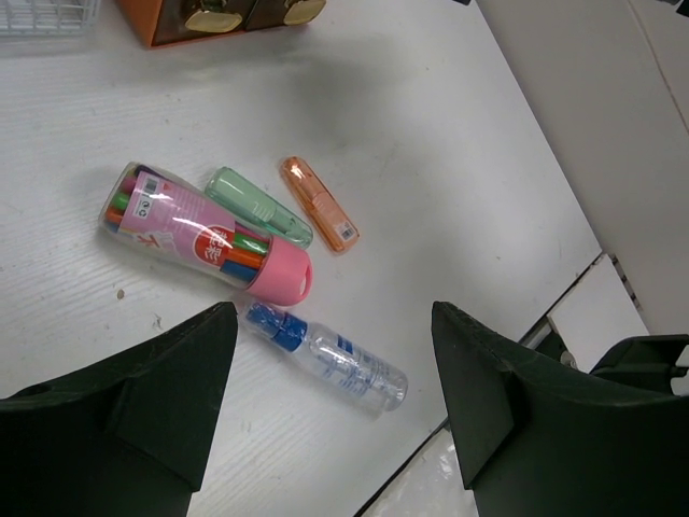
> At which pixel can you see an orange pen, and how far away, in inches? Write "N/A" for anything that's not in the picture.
column 320, row 206, 13 inches
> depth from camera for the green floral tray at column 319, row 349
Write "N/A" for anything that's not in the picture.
N/A
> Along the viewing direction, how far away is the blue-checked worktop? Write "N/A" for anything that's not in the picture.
N/A
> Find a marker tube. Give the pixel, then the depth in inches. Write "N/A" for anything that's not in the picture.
column 206, row 241, 10 inches
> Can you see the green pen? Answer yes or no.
yes
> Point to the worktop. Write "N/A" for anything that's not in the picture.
column 452, row 140
